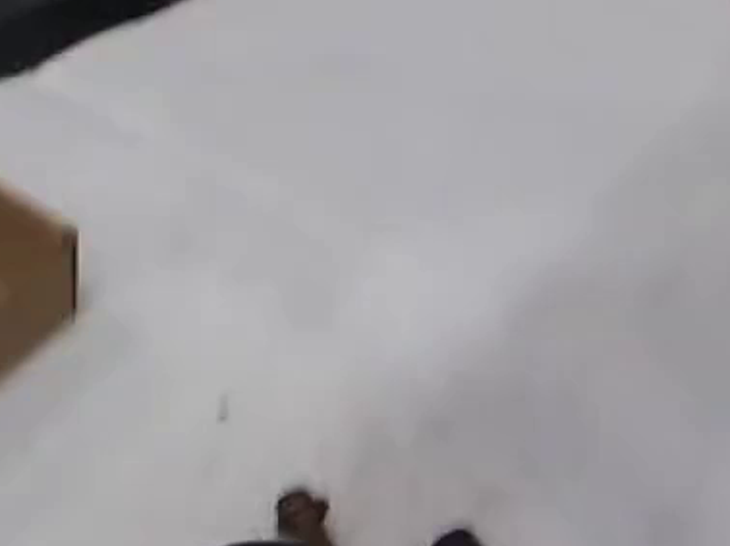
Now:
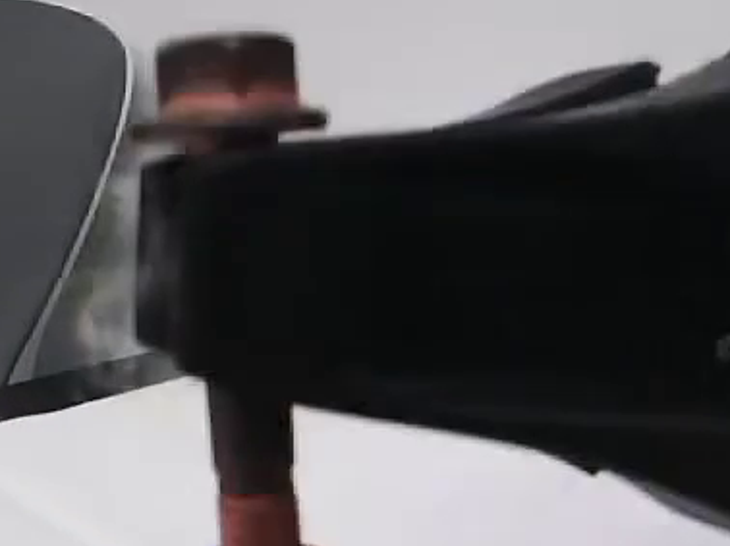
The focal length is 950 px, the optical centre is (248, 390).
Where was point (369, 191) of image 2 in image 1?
out of view
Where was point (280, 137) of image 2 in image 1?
moved
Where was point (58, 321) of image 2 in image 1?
out of view
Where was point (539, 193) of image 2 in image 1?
out of view
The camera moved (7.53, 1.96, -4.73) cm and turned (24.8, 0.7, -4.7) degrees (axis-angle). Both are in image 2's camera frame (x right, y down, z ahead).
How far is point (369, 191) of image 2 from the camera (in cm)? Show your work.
Same point in image 1: out of view, so can't triangulate
Estimated depth ≈ 8.3 cm
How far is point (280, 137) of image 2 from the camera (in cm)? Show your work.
Same point in image 1: it moved, so can't triangulate
Estimated depth ≈ 8.3 cm
